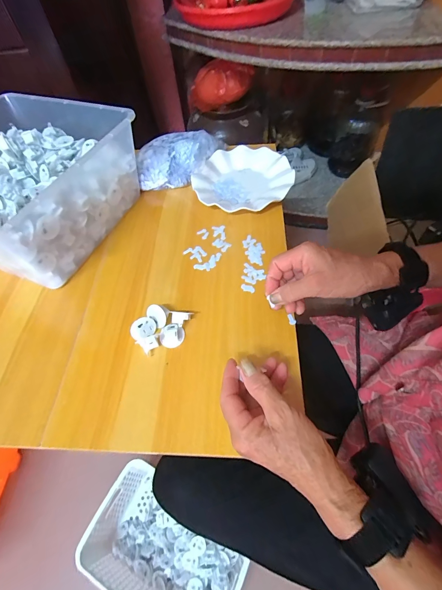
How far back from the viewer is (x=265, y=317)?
1.315 feet

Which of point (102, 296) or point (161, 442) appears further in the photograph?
point (102, 296)

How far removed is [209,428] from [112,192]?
15.16 inches

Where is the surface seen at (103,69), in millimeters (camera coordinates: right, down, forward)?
(-403, -773, 1008)

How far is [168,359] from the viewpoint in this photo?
374mm

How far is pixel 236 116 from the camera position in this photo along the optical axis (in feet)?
3.492

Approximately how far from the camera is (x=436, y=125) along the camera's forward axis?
61.1cm

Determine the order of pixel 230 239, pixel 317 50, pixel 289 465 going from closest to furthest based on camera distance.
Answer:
pixel 289 465 < pixel 230 239 < pixel 317 50

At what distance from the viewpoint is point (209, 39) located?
832 mm

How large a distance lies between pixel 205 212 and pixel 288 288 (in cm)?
25.5

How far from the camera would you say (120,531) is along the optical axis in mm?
668

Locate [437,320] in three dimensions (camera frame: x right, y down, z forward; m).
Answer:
(0.286, 0.033, 0.387)

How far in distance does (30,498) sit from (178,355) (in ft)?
2.475

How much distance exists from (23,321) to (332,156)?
129.8 cm

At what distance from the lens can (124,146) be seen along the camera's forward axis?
0.485 meters

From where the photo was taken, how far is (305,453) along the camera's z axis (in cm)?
24.1

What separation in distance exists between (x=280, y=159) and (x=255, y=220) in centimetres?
15.0

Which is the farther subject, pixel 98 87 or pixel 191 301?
pixel 98 87

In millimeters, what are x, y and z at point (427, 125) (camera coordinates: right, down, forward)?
(432, -355, 614)

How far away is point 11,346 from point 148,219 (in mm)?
296

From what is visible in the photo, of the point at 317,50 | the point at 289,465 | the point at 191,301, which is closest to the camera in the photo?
the point at 289,465

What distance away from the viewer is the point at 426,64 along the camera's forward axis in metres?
0.709

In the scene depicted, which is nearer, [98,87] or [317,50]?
[317,50]
